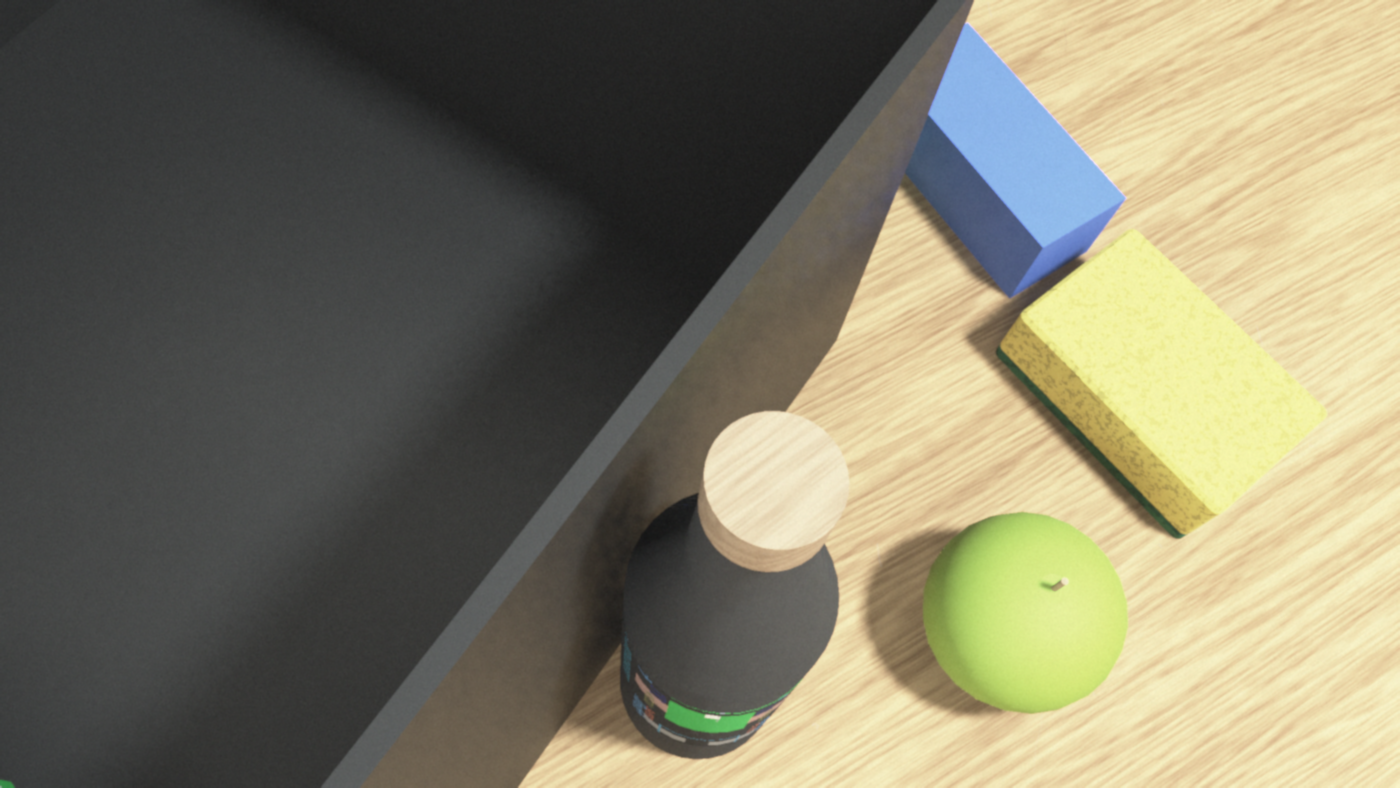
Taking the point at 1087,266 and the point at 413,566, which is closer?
the point at 413,566

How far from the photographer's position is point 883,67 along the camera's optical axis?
35.3cm

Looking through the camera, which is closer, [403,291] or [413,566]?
[413,566]

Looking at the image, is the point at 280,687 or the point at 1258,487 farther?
the point at 1258,487

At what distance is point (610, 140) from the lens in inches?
18.95

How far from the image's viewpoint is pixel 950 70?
0.521 metres

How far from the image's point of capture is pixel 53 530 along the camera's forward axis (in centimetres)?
45.2

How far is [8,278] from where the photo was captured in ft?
1.618

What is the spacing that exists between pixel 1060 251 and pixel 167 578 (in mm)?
391

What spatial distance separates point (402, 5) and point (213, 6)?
125 mm

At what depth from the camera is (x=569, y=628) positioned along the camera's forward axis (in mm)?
326

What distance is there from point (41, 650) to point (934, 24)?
0.384 m

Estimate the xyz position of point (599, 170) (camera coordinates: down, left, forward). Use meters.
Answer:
(-0.097, 0.044, 0.507)

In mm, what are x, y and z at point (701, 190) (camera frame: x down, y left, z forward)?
(-82, -1, 470)

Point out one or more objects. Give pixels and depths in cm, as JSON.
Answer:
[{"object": "sponge", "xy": [1158, 383], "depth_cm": 47.3}]

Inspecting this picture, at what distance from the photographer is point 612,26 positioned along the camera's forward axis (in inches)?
16.47

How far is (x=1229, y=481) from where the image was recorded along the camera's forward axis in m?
0.458

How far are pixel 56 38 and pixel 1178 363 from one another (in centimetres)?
52.3
